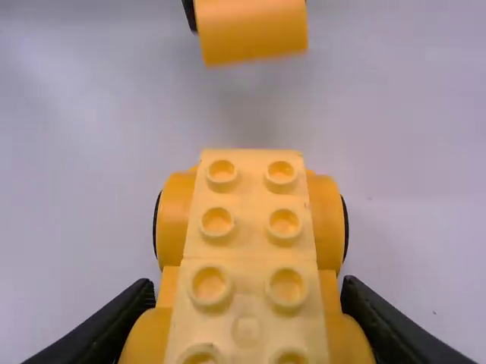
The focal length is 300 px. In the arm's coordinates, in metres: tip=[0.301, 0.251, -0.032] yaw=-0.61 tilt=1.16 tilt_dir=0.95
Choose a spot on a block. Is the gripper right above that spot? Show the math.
Block: at (244, 311)
Spot straight below the gripper: (246, 294)
Offset right in the image ~ -0.001 m
Offset up in the image ~ -0.014 m
Image right, in the arm's axes = (cos(yaw), sin(yaw)) = (cos(-0.61), sin(-0.61)) = (0.820, -0.573)
Image up, in the arm's axes = (-sin(yaw), cos(yaw)) = (0.573, 0.820)
Move = offset right * image right + offset up * image up = -0.001 * (0.820, -0.573) + (-0.014) * (0.573, 0.820) = (-0.009, -0.011) m
New position = tip + move = (0.301, 0.251) + (-0.009, -0.011) = (0.292, 0.240) m
Length of the move = sqrt((-0.009)**2 + (-0.011)**2) = 0.014 m
Lined up (within 0.02 m)? 0.014 < 0.02, so yes
